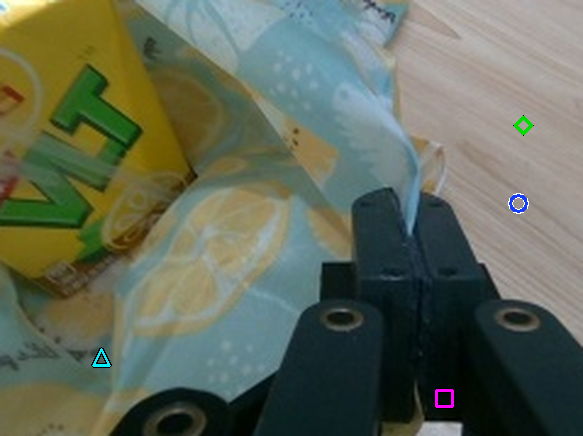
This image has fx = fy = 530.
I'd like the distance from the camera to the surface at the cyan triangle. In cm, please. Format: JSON {"estimate_cm": 19.1}
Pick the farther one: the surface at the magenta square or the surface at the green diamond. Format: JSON {"estimate": "surface at the green diamond"}
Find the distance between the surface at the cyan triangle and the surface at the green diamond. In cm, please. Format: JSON {"estimate_cm": 19.3}
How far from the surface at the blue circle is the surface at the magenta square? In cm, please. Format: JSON {"estimate_cm": 15.2}
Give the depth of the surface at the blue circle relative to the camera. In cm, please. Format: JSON {"estimate_cm": 21.0}
